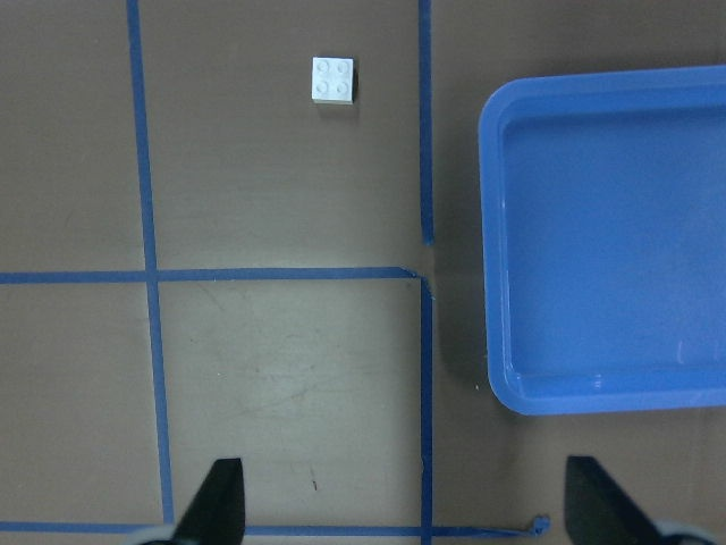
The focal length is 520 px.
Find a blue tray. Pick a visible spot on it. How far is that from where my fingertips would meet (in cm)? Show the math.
Where the fingertips would meet: pixel (406, 463), depth ≈ 16.0 cm
Blue tray: pixel (604, 165), depth ≈ 42.1 cm
Ahead = object depth − fingertip depth = 42.1 − 16.0 = 26.1 cm
Right of the fingertips ≈ 17.8 cm
Down from the fingertips ≈ -14.4 cm
Distance = √(ahead² + right² + down²) = √(26.1² + 17.8² + (-14.4)²) = 34.7 cm
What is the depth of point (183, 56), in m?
0.42
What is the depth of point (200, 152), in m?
0.43
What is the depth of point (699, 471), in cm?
45.1
